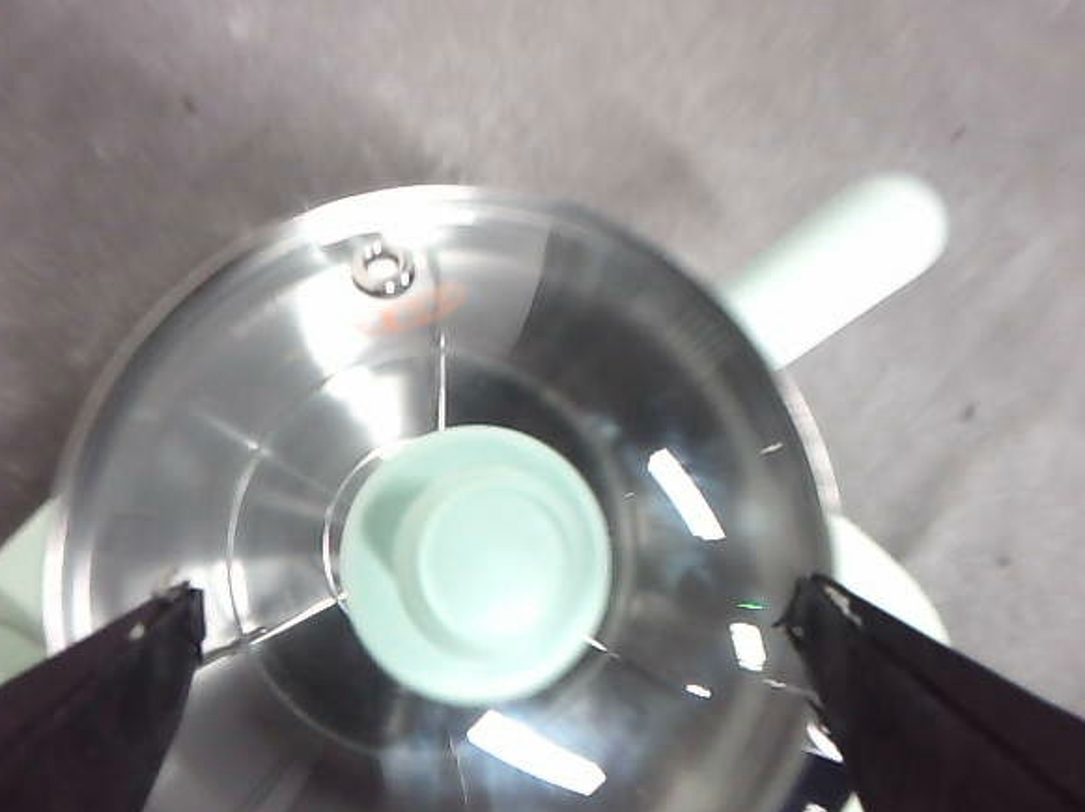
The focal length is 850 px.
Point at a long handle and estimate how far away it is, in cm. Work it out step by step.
Location: (880, 234)
Edge pixels: (808, 219), (873, 306)
Apparent size = sqrt((873 - 808)^2 + (306 - 219)^2) = 109 px
Actual size: about 3.0 cm
Depth = focal length * actual size / apparent size = 850 * 3.0 / 109 = 23.4 cm
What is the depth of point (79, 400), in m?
0.303
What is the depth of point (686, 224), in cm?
35.1
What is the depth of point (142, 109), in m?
0.324
